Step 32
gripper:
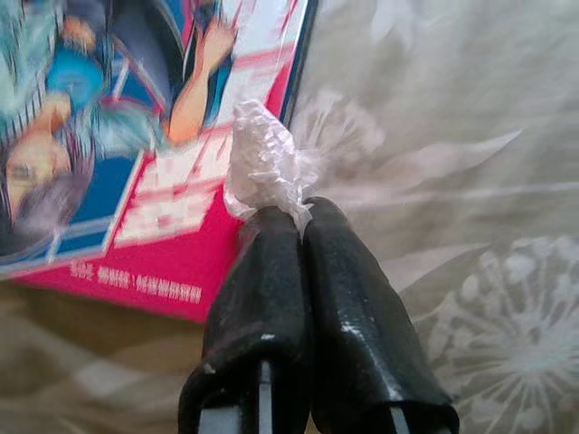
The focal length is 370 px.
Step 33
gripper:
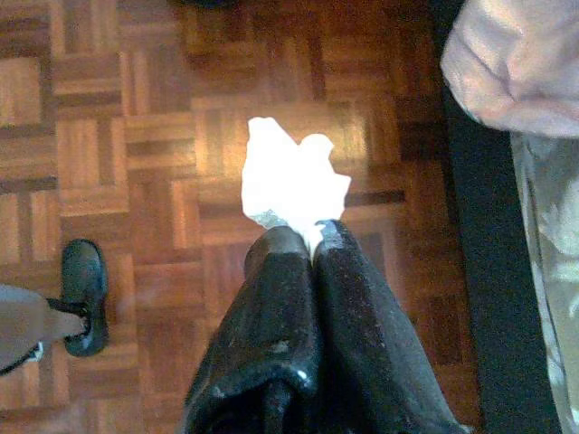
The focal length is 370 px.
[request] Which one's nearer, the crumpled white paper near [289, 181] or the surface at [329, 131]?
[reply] crumpled white paper near [289, 181]
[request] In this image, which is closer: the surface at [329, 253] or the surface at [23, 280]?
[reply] surface at [329, 253]
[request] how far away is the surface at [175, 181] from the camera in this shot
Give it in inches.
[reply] 26.6
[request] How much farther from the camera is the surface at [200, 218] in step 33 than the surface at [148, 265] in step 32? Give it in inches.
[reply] 21.9
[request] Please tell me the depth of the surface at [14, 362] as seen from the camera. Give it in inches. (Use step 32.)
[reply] 5.0
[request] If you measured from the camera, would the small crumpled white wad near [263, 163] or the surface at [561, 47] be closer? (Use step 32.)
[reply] small crumpled white wad near [263, 163]
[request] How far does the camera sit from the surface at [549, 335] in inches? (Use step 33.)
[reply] 17.0
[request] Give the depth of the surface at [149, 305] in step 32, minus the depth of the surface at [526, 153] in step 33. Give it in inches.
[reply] -11.9
